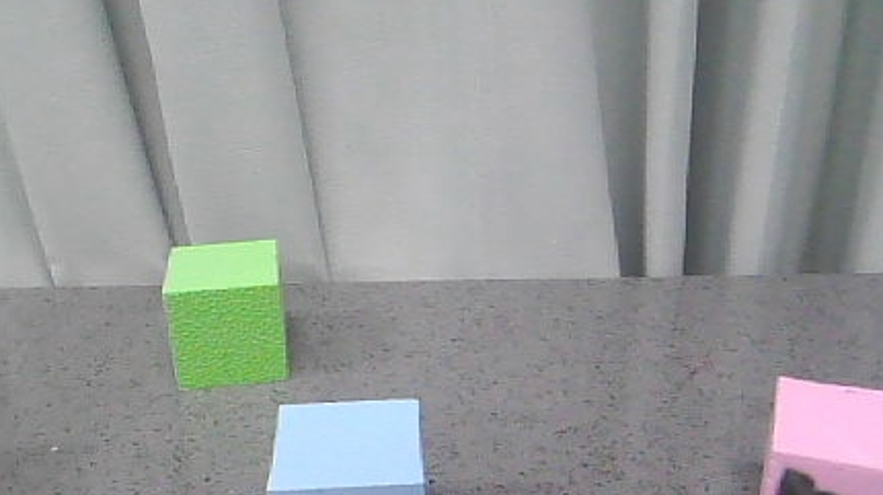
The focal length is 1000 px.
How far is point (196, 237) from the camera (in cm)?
65.3
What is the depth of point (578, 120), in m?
0.629
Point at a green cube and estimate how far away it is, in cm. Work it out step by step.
Location: (220, 288)
Edge pixels: (217, 245), (231, 382)
Size in the image = √((231 - 217)² + (382 - 245)²) = 138 px
True size ≈ 7.9 cm
Depth = focal length × true size / size in the image = 1000 × 7.9 / 138 = 57.2 cm
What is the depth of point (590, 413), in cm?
52.8
